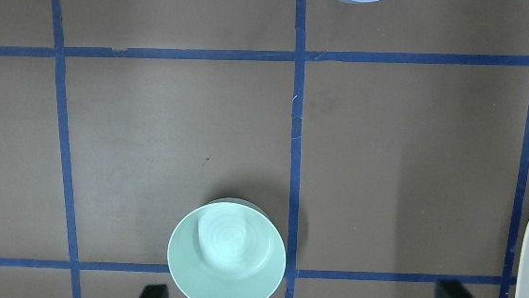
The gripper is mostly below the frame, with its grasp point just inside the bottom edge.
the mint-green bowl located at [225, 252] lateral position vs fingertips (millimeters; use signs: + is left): 58
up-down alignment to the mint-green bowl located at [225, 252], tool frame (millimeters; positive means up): -108
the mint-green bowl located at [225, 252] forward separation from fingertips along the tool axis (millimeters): 314
